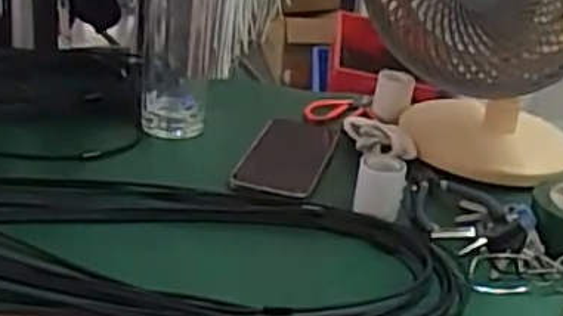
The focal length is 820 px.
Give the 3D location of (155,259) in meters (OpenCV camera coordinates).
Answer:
(-0.097, 0.078, 0.634)

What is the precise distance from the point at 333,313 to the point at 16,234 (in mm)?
258

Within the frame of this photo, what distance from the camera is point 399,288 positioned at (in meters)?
0.613

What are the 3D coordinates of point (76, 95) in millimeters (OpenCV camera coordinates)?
(-226, -69, 905)

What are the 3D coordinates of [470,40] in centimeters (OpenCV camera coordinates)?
(18.6, -11.6, 80.9)

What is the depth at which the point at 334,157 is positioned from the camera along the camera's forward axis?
868 mm

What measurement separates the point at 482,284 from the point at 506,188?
17.9cm

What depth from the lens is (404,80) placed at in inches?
36.54

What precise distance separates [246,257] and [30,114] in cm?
34.8

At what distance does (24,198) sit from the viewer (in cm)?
69.3

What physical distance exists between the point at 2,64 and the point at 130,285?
477 mm

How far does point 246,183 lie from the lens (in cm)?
74.3

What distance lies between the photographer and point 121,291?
581 millimetres

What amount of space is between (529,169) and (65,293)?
1.540ft

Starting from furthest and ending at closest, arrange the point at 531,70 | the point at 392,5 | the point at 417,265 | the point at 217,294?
the point at 392,5
the point at 531,70
the point at 417,265
the point at 217,294

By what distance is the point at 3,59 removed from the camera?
97.8 cm

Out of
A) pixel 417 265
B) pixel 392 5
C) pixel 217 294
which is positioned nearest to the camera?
pixel 217 294

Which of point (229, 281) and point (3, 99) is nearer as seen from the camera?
point (229, 281)

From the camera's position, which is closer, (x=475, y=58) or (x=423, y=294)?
(x=423, y=294)

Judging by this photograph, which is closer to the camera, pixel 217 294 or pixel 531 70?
pixel 217 294

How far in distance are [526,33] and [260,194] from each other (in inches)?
11.13

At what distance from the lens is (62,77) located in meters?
0.942

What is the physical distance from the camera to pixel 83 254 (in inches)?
24.71
